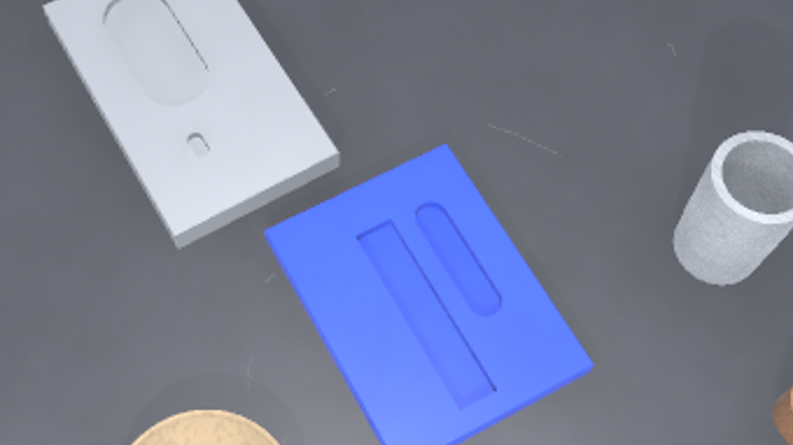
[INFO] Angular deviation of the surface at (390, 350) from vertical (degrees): 90 deg
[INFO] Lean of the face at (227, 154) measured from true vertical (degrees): 90 deg
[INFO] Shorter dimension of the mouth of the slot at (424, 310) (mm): 18 mm
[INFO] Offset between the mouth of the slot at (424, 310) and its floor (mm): 6 mm
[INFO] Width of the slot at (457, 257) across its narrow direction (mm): 15 mm
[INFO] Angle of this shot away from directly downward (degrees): 26 deg
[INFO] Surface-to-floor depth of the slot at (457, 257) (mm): 5 mm
